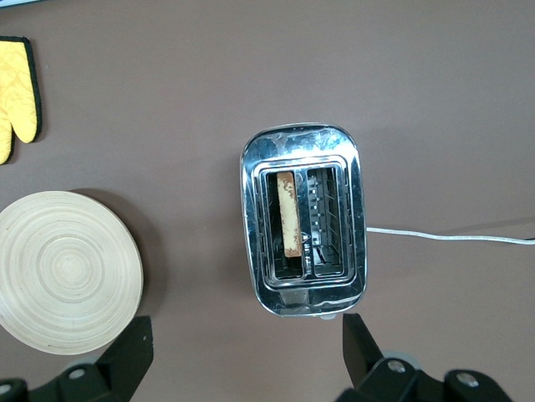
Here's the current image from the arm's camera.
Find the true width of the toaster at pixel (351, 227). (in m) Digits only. 0.156
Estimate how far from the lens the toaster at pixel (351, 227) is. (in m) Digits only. 0.418
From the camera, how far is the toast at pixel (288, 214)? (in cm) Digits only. 40.9
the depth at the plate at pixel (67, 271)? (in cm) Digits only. 59.7
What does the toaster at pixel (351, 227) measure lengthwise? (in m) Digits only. 0.249
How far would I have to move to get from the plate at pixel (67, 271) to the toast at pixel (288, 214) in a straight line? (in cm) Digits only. 45.7
